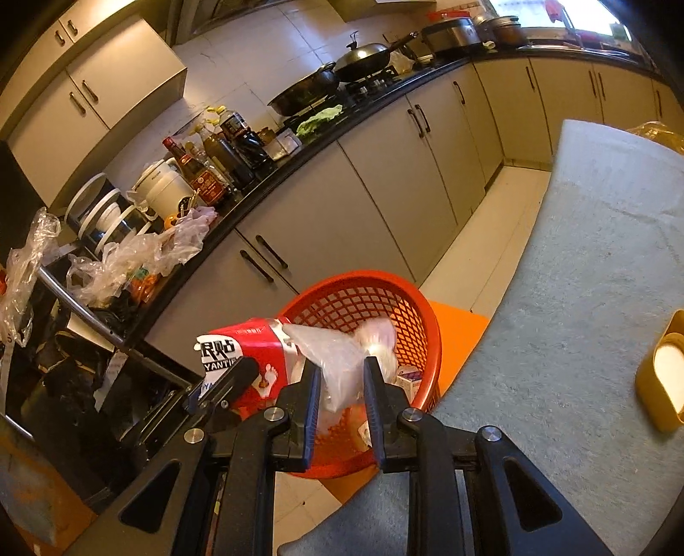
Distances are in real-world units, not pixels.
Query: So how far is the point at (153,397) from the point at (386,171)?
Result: 1114 mm
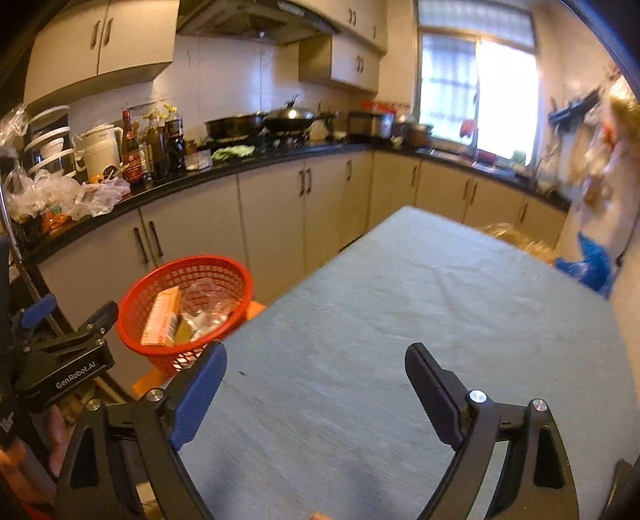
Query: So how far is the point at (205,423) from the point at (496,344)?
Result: 334 mm
